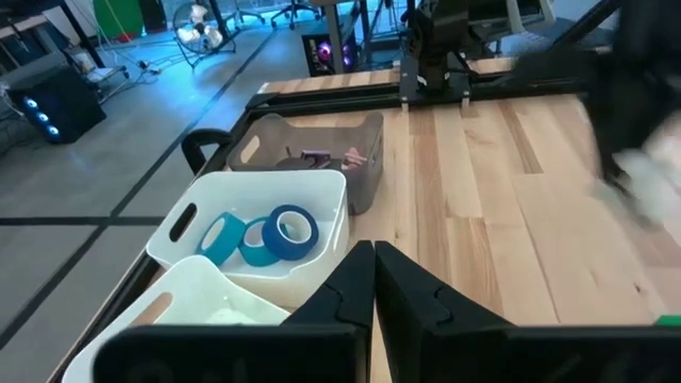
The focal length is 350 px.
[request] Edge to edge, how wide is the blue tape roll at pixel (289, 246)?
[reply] Roughly 5.9 centimetres.
